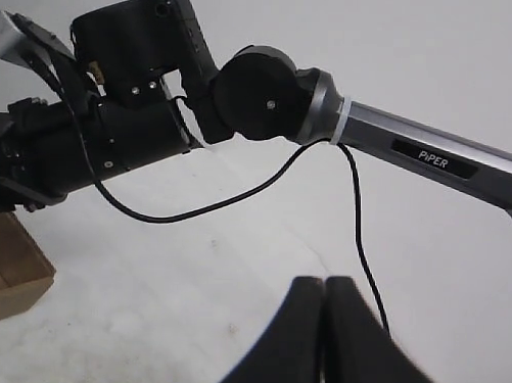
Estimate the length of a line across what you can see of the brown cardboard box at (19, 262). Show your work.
Actual size ≈ 7.4 cm
Edge pixels: (19, 223), (19, 312)
Size in pixels = 312 - 223 = 89 px
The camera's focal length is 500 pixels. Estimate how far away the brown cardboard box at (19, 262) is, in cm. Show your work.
Depth = focal length · actual size / size in pixels = 500 · 7.4 / 89 = 41.6 cm
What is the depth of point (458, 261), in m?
0.76
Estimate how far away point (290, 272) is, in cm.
77.1
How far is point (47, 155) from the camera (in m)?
0.34
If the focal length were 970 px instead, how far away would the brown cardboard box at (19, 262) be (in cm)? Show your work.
Depth = focal length · actual size / size in pixels = 970 · 7.4 / 89 = 80.7 cm
